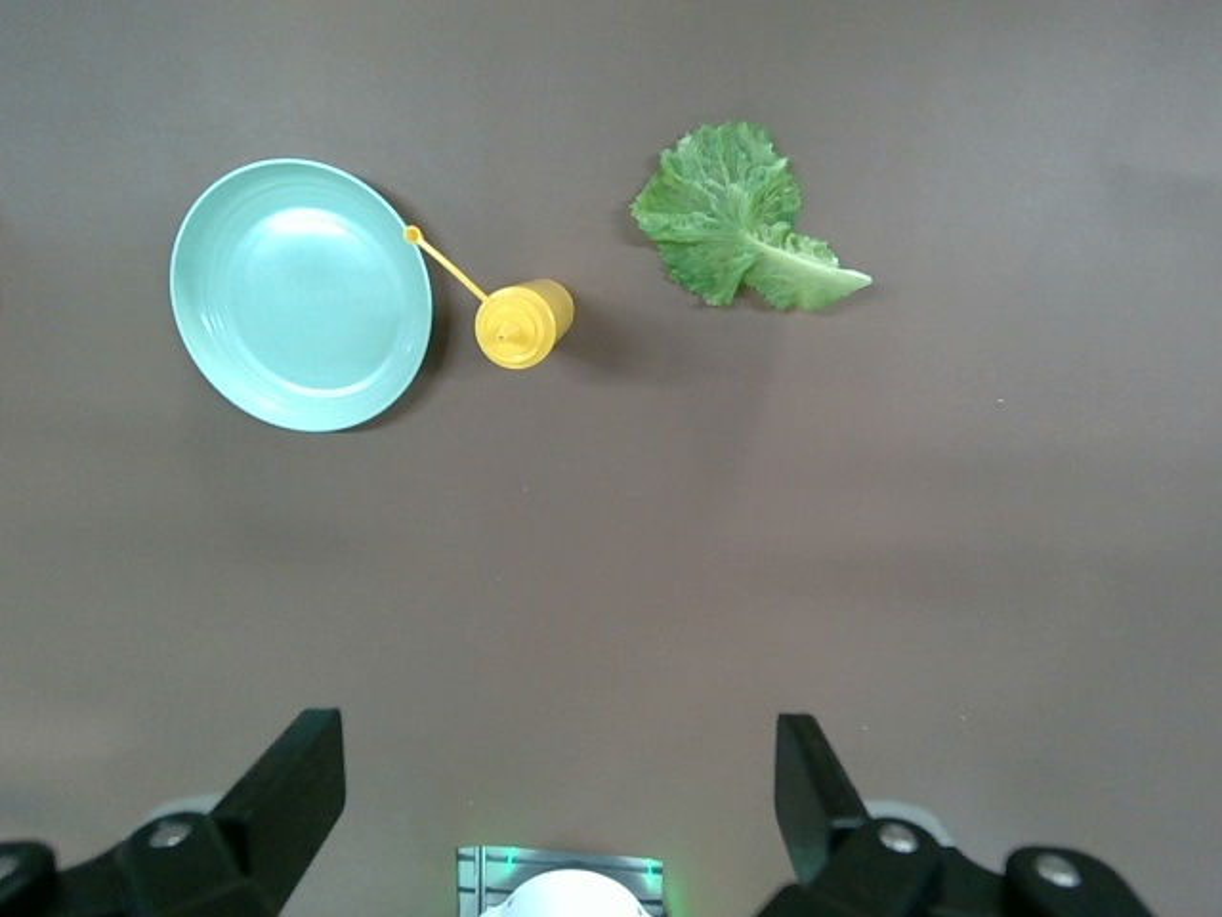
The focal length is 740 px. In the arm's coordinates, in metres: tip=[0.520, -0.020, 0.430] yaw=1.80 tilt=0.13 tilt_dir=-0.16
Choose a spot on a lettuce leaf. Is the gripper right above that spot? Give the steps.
Lettuce leaf: at (718, 205)
Where the gripper would land: (623, 409)
Offset right in the image ≈ 0.070 m
Offset up in the image ≈ 0.150 m
Image right, in the arm's axes = (cos(yaw), sin(yaw)) = (cos(1.80), sin(1.80)) = (-0.227, 0.974)
Image up, in the arm's axes = (-sin(yaw), cos(yaw)) = (-0.974, -0.227)
Move = offset right * image right + offset up * image up = 0.070 * (-0.227, 0.974) + 0.150 * (-0.974, -0.227) = (-0.162, 0.034) m
New position = tip + move = (0.520, -0.020) + (-0.162, 0.034) = (0.358, 0.014) m
Distance to move = sqrt((-0.162)^2 + 0.034^2) = 0.166 m
Lined up (within 0.02 m)? 0.166 >= 0.02, so no
